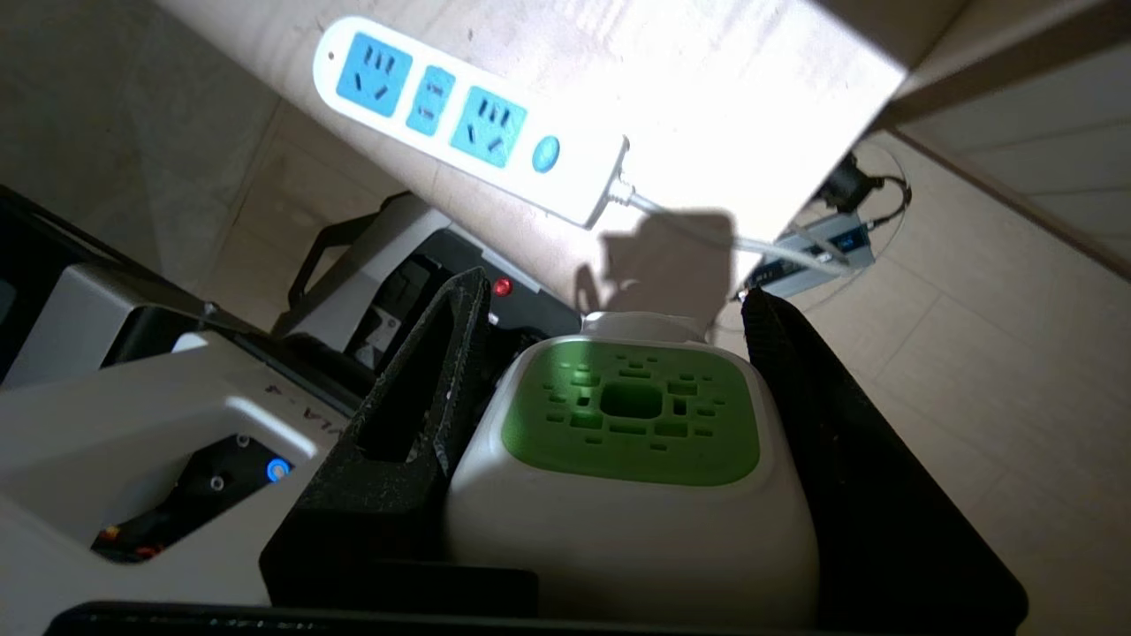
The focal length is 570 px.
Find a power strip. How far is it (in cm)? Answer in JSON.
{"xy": [429, 100], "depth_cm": 30.5}
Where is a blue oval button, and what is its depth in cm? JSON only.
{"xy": [548, 148], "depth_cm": 30.8}
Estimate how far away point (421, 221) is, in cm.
90.2
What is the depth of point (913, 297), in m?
1.067
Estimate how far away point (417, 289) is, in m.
0.973
